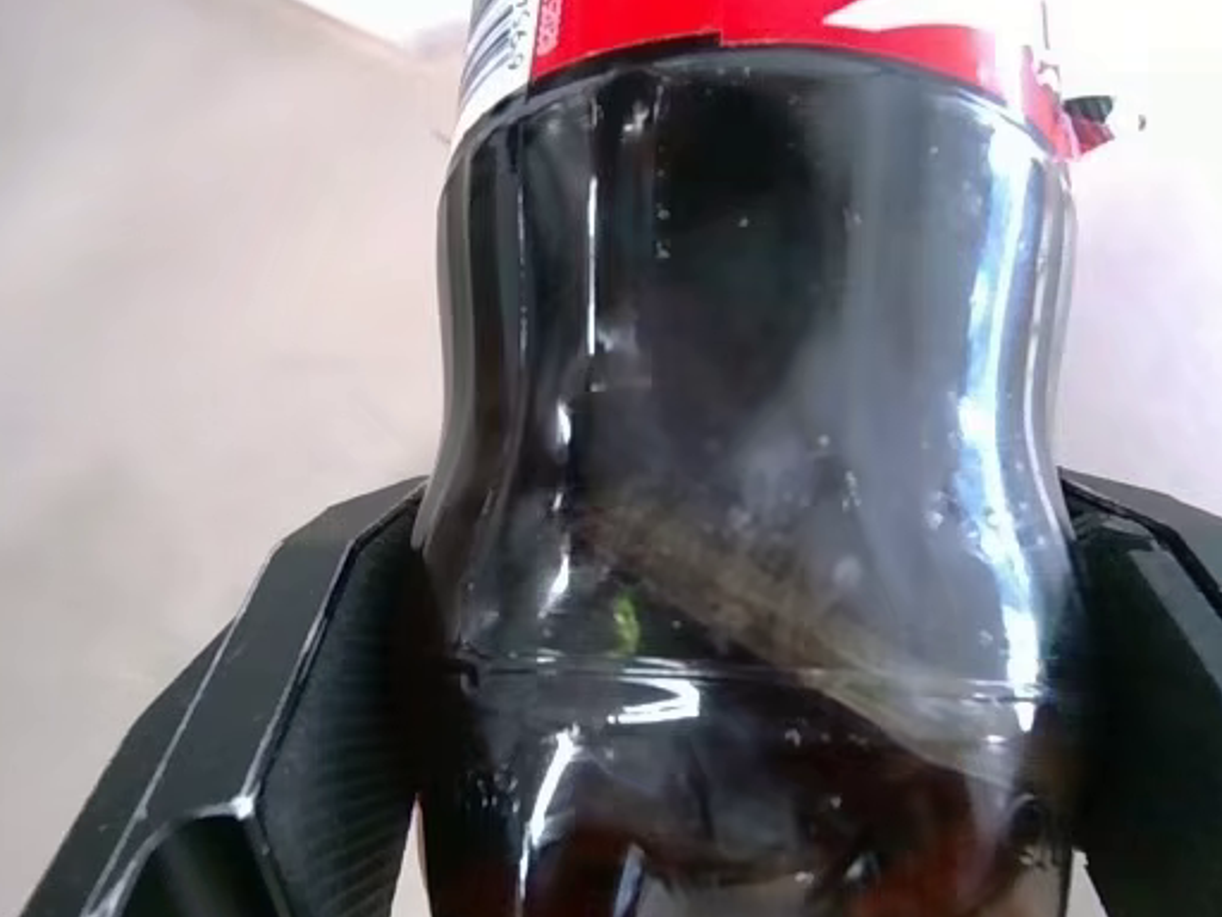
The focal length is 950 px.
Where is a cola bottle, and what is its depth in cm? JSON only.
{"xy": [750, 691], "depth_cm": 6.3}
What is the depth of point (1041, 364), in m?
0.075
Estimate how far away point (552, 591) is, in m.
0.066
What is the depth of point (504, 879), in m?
0.064
